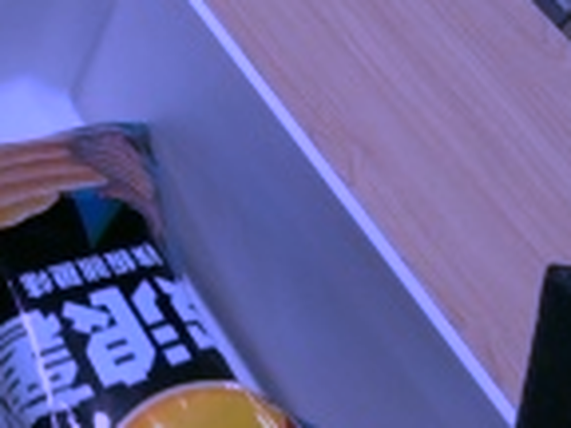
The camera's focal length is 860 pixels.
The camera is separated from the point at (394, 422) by 0.275 metres.
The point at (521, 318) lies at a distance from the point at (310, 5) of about 0.174 metres.
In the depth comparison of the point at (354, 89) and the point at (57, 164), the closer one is the point at (57, 164).
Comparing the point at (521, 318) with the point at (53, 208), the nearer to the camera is the point at (53, 208).
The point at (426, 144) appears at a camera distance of 0.415 metres.
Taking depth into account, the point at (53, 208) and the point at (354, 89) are 0.241 metres apart.
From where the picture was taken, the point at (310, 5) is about 0.435 metres away.
